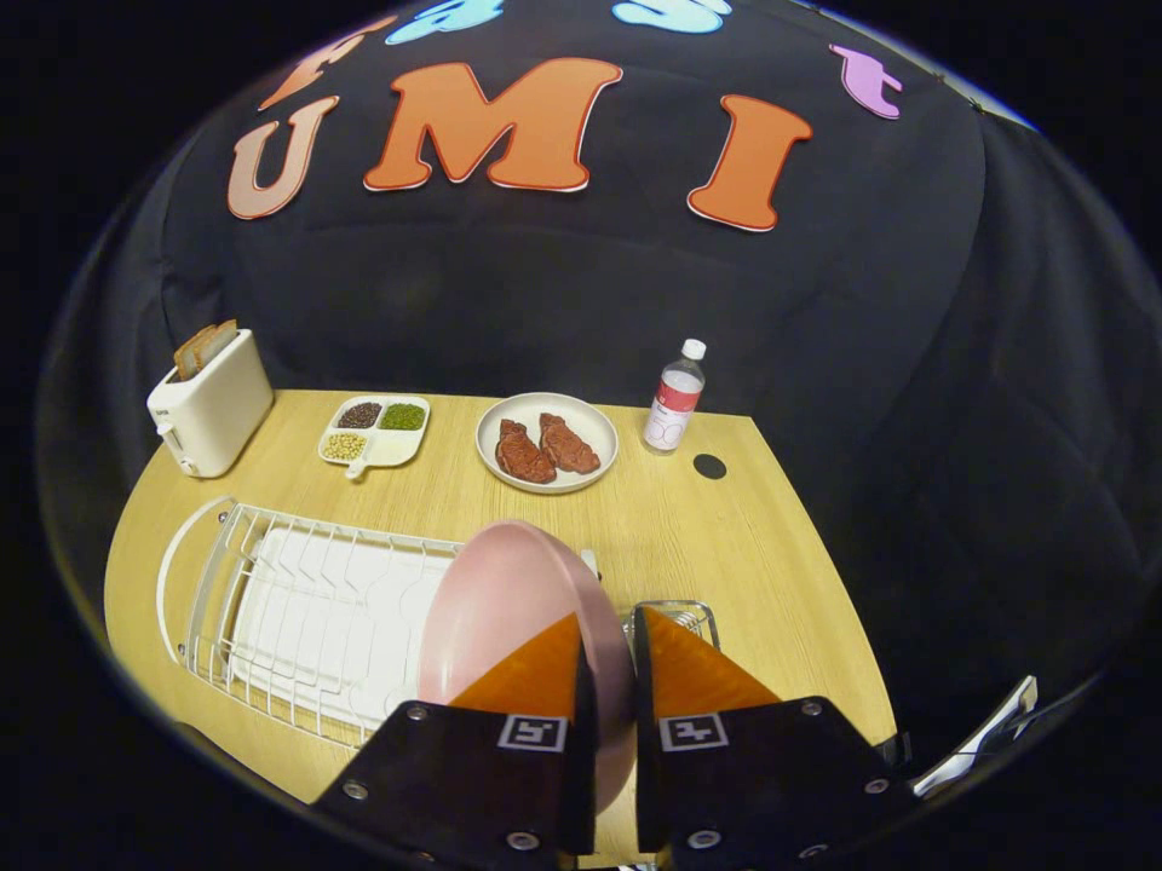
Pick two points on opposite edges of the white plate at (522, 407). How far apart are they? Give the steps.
Actual size ~ 19.0 cm
Opposite edges: (476, 442), (619, 442)
Apparent size = 619 - 476 = 143 px
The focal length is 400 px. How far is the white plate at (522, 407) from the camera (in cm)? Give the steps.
Depth = focal length * actual size / apparent size = 400 * 19.0 / 143 = 53.1 cm
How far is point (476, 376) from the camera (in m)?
0.626
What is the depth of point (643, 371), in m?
0.656
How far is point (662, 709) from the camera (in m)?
0.075
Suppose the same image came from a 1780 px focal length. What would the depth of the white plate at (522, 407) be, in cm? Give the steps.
Depth = focal length * actual size / apparent size = 1780 * 19.0 / 143 = 236.5 cm
